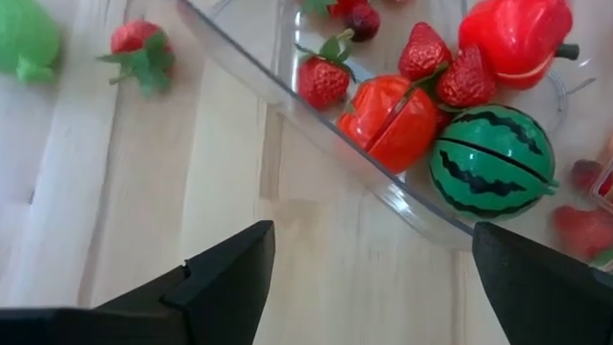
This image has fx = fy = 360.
Prompt: Is the left half of the image free of the small strawberry at (141,54)?
Response: no

Prompt: After a 180-degree roll of the camera about its lens axis, is the small strawberry at (141,54) pictured to the left or right of the tupperware?
Response: right

Prompt: Splitting the photo into two halves along a vertical line through the gripper, is the tupperware found in the left or right part?
Response: right

